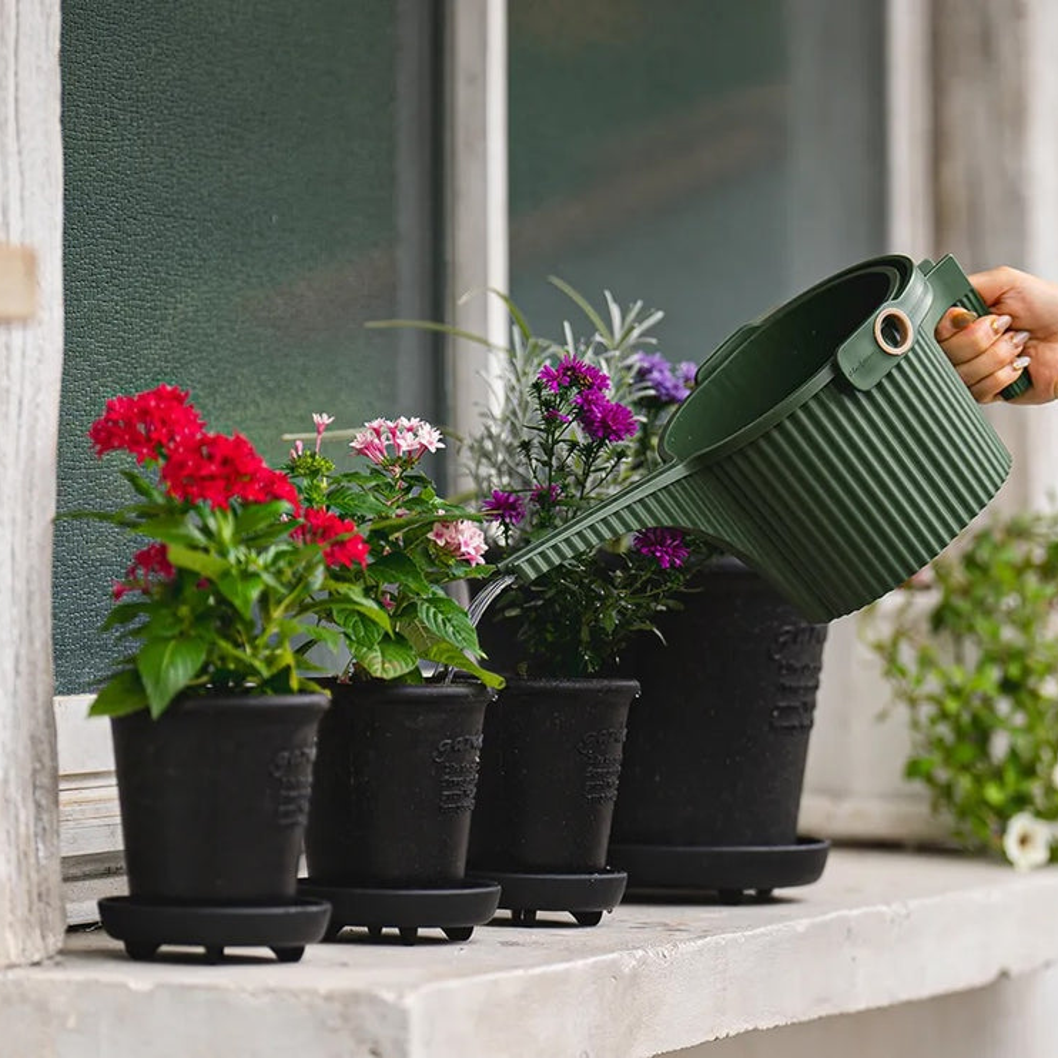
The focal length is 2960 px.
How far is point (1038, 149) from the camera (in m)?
2.792
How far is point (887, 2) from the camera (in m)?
2.792
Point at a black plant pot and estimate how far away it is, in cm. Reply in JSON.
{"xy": [722, 739], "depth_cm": 198.7}
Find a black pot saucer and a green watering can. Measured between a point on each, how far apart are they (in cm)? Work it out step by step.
Black pot saucer: pixel (213, 927), depth ≈ 161.7 cm
Green watering can: pixel (819, 445), depth ≈ 176.6 cm
Offset across the image ≈ 43.2 cm
Depth offset = 176.6 − 161.7 = 14.9 cm
Total distance = √(offset across the image² + depth offset²) = √(43.2² + 14.9²) = 45.7 cm
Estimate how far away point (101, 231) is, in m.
1.846
